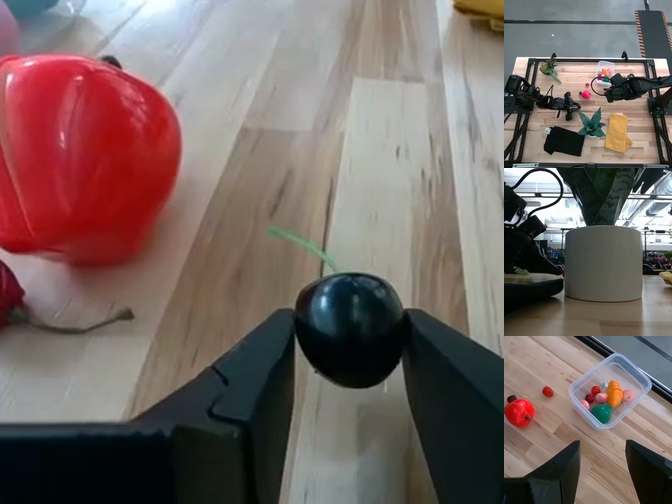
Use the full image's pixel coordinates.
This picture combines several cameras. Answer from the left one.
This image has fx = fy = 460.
What's the camera's distance to the dark cherry seen at (348,330)?
Approximately 9 cm.
the dark cherry seen at (348,330) how wide
Approximately 2 cm.
